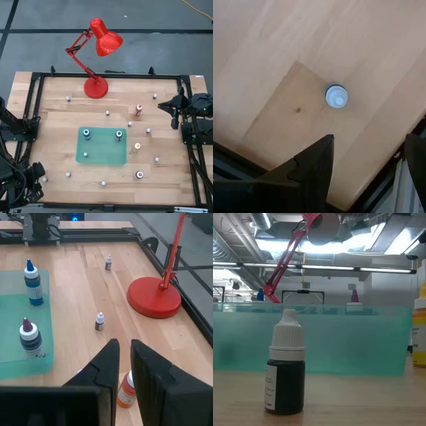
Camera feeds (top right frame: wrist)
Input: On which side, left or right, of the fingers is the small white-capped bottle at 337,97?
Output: left
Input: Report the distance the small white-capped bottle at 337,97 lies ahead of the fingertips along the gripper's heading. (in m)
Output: 0.052m
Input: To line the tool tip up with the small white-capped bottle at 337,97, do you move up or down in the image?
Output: up
